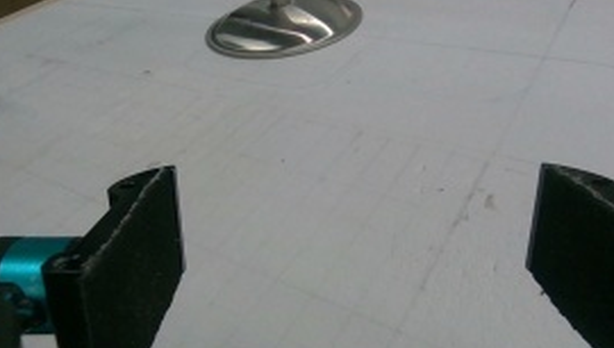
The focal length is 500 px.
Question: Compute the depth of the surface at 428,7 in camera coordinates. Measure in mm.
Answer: 452

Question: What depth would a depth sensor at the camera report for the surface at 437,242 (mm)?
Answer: 231

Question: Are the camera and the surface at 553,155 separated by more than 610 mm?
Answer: No

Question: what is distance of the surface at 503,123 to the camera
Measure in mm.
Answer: 296

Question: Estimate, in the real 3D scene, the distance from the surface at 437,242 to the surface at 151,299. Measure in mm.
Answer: 168

